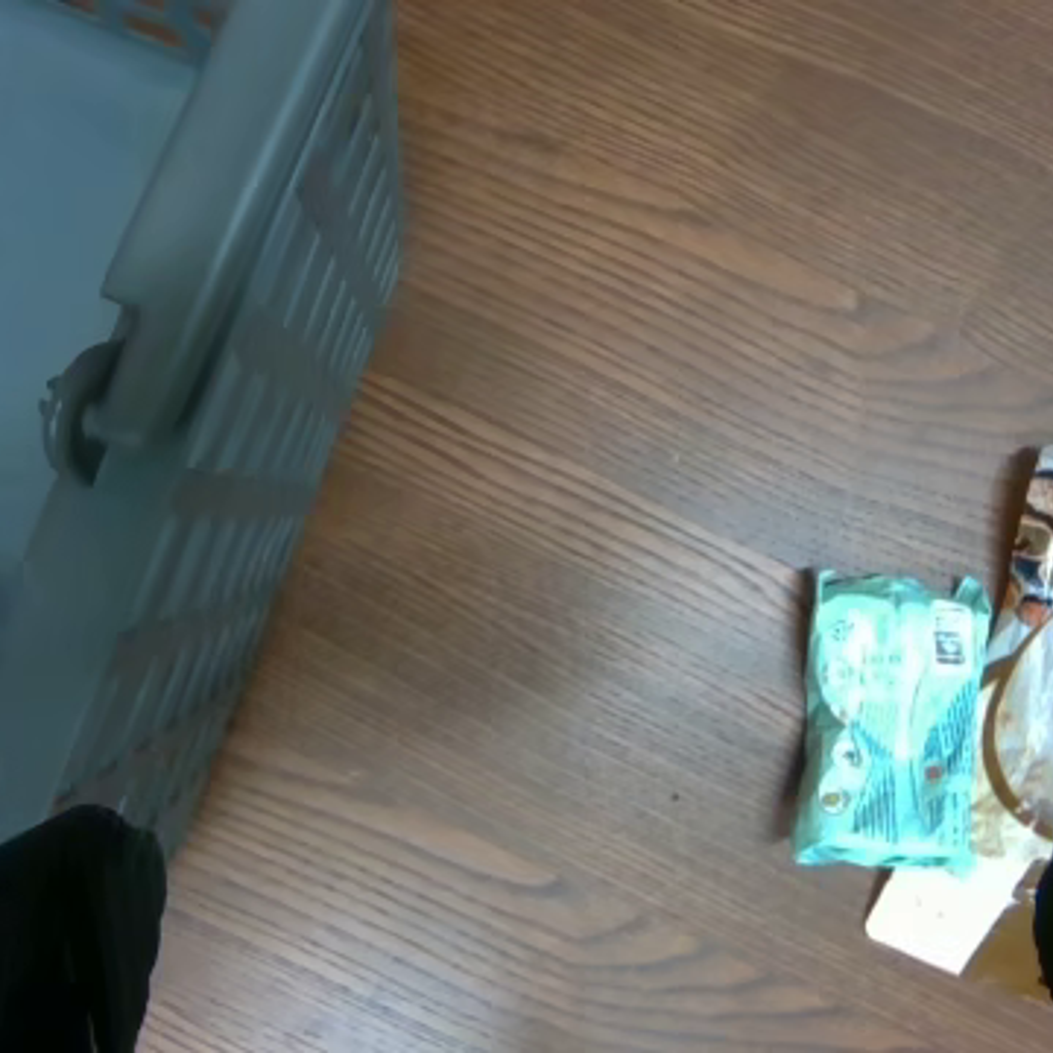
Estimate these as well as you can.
Hey, can you tell me if the teal packet is narrower than 10 cm?
a) Yes
b) No

a

Determine whether the teal packet must move left or right to become horizontally centred in the image.
a) right
b) left

b

